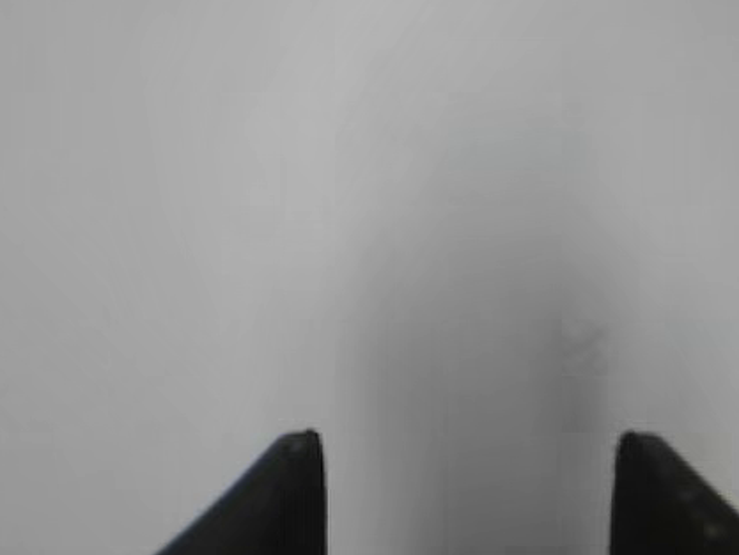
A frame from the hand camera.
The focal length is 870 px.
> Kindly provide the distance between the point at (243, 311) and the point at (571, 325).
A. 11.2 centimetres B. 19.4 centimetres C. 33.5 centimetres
A. 11.2 centimetres
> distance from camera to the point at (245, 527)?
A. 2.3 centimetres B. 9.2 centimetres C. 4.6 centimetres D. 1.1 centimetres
B. 9.2 centimetres
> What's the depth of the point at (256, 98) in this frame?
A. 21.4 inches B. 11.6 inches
B. 11.6 inches
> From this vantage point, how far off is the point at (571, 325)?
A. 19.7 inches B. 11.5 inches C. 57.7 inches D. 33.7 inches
B. 11.5 inches
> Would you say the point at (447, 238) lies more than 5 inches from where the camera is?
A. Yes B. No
A. Yes
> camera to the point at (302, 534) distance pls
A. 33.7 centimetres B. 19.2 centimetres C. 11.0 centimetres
C. 11.0 centimetres
